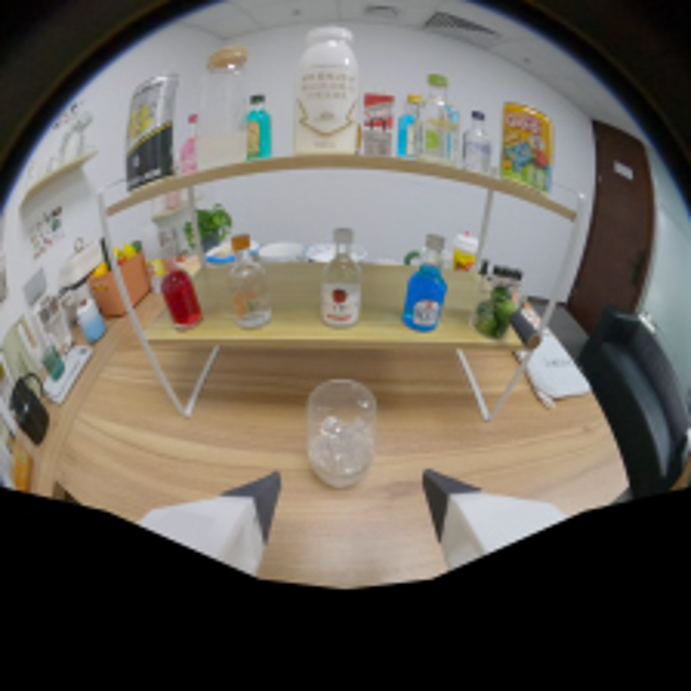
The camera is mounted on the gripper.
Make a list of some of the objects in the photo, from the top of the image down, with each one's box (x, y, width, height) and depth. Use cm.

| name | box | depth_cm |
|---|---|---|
| clear glass bottle | [463, 111, 27, 65] | 22.1 |
| clear glass bottle | [182, 114, 15, 62] | 22.6 |
| two-tier wooden shelf rack | [99, 154, 487, 262] | 34.5 |
| clear glass bottle | [321, 228, 40, 99] | 24.2 |
| blue liquid bottle | [401, 234, 46, 99] | 24.7 |
| clear glass bottle | [228, 234, 43, 93] | 24.9 |
| red liquid bottle | [160, 262, 44, 68] | 23.9 |
| clear glass cup | [308, 379, 68, 108] | 29.1 |

